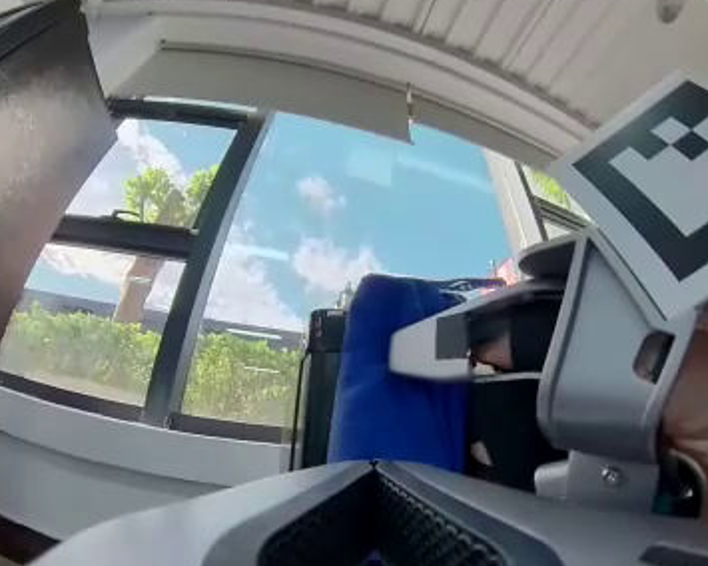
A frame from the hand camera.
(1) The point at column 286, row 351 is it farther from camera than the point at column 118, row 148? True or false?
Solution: False
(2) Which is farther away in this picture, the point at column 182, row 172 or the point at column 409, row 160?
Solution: The point at column 409, row 160 is farther.
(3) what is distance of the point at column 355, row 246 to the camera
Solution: About 1.43 m from the camera.
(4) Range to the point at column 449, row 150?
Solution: Depth: 2.17 m.
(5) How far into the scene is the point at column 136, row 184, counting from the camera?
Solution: That's 1.21 m.
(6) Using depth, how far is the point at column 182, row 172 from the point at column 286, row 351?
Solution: About 0.98 m apart.
